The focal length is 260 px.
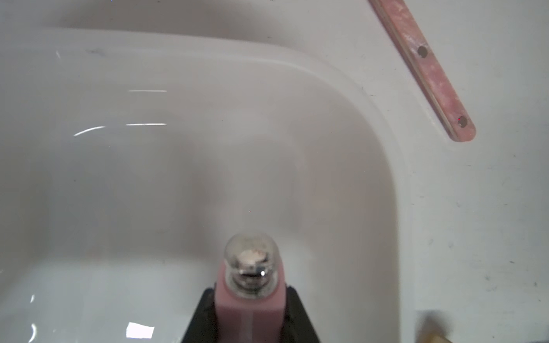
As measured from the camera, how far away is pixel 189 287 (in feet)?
0.45

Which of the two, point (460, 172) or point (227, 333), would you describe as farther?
point (460, 172)

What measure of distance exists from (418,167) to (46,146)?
20.3cm

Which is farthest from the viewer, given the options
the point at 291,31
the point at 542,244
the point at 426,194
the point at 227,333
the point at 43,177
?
the point at 542,244

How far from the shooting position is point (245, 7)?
13.9 cm

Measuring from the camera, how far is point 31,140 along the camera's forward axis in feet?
0.38

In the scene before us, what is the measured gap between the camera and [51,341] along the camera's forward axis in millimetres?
120

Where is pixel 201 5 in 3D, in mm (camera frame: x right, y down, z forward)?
(-40, -84, 133)

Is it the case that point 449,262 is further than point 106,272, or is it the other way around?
point 449,262

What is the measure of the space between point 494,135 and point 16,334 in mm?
281

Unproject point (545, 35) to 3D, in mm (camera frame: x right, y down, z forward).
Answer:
(179, -85, 186)

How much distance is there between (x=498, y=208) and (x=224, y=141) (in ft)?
0.58

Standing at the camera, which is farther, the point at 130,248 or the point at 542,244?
the point at 542,244

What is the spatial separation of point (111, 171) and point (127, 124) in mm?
23

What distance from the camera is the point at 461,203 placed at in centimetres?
17.5

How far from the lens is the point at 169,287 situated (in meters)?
0.13

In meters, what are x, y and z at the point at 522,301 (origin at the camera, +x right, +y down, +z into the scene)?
(0.155, 0.076, 0.188)

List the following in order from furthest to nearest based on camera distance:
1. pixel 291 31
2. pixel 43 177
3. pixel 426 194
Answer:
1. pixel 426 194
2. pixel 291 31
3. pixel 43 177

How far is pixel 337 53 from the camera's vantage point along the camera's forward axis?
0.15m

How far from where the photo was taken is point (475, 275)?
17.9 centimetres

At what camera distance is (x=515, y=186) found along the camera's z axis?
184 mm

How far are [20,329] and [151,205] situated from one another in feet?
0.25

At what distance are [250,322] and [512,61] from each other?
220 millimetres
